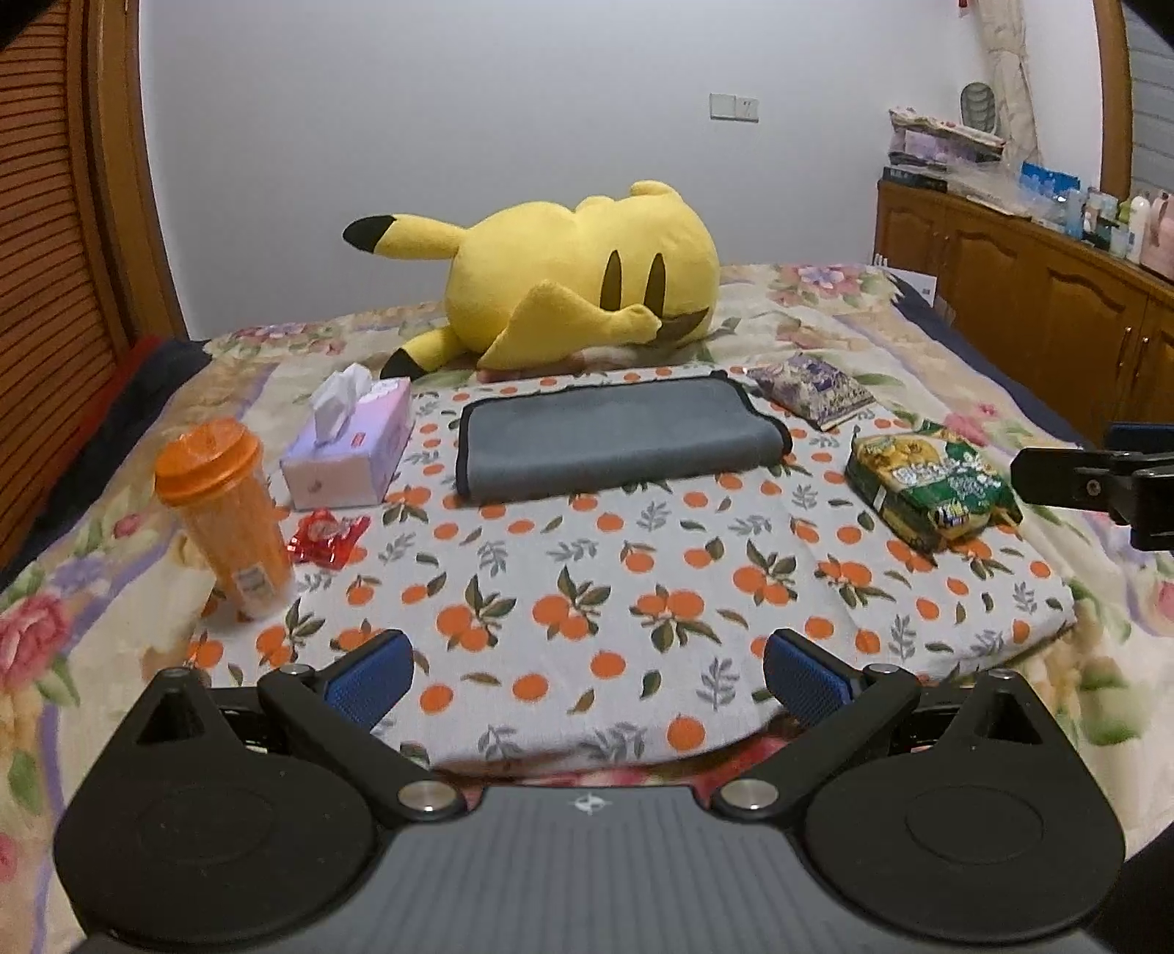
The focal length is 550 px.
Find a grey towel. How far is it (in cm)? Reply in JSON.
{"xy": [613, 434], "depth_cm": 51.7}
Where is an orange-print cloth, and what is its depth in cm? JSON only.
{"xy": [588, 588], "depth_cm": 37.6}
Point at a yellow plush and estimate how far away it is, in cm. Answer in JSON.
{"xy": [580, 276], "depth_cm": 67.7}
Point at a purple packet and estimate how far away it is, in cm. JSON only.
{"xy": [811, 390], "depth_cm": 56.0}
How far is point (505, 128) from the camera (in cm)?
137.7
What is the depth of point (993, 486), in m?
0.394
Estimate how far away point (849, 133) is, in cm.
145.7
